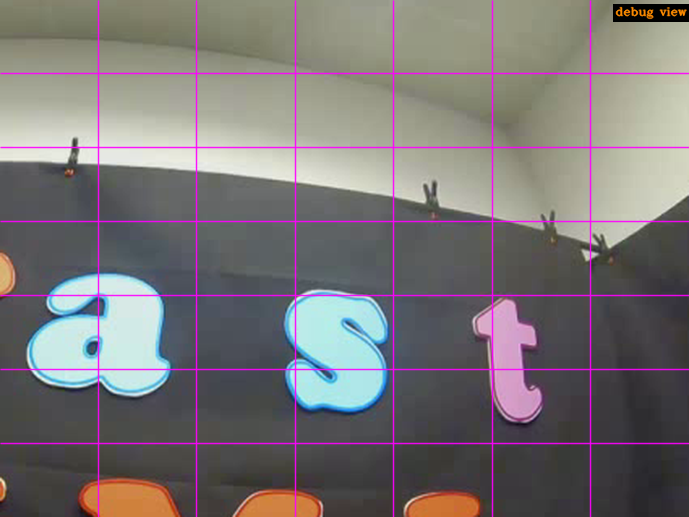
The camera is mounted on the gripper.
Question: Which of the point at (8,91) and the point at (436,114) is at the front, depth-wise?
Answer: point at (8,91)

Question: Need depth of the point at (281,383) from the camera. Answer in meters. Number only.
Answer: 0.80

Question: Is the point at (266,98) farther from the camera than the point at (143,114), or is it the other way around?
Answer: point at (266,98)

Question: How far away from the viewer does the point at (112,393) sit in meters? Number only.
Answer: 0.70

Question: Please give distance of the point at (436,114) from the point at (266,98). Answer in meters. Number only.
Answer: 0.94

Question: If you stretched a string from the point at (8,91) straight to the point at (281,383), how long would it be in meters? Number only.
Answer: 1.67

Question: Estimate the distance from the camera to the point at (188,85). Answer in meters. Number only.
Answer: 1.95

